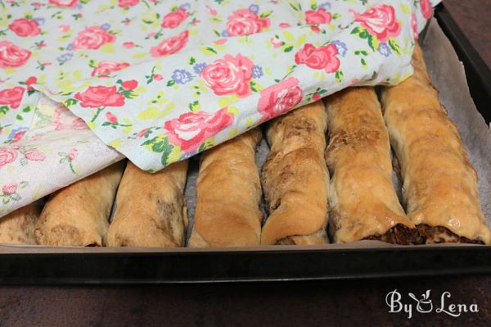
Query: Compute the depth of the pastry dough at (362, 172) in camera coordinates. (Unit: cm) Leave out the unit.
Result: 58.4
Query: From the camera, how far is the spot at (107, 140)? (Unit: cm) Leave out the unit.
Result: 57.1
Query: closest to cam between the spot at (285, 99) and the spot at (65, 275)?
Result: spot at (65, 275)
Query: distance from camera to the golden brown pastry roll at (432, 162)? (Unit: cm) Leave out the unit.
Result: 59.1
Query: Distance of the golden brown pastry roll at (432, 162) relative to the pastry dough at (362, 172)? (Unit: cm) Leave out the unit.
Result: 5.7
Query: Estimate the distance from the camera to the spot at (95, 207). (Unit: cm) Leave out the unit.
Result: 58.6
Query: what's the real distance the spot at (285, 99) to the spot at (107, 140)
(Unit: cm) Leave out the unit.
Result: 14.3
